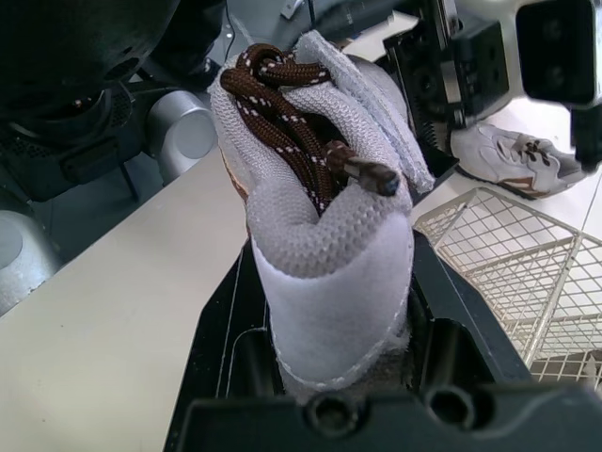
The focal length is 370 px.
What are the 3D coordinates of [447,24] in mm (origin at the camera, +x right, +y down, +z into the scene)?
(54, -74, 136)

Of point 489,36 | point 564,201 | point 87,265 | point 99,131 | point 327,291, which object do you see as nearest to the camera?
point 327,291

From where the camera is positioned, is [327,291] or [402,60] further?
[402,60]

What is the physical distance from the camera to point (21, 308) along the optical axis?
0.23 metres

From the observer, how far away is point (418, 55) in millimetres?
146

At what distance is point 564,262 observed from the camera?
0.24 meters

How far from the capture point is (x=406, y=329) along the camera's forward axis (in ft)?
0.21

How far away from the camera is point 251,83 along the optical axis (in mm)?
69

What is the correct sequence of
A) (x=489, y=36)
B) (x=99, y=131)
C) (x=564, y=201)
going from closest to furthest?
(x=489, y=36) → (x=99, y=131) → (x=564, y=201)

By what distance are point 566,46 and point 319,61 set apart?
4.39 inches

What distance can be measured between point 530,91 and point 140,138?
15.15 inches

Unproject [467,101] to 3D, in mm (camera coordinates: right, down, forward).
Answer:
(67, -49, 147)

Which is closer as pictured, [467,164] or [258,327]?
[258,327]

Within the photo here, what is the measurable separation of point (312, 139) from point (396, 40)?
4.02 inches

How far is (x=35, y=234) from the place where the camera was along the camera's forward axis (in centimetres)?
36.5

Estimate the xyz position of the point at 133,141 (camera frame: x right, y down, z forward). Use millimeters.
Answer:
(-184, -90, 404)

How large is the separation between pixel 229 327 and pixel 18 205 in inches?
15.76

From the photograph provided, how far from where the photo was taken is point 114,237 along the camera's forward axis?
0.27 m

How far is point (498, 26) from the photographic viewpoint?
13.9cm

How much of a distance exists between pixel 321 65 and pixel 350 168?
2.5cm

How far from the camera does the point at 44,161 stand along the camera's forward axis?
13.56 inches

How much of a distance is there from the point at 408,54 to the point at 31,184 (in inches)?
14.66

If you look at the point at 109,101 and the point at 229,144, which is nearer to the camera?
the point at 229,144
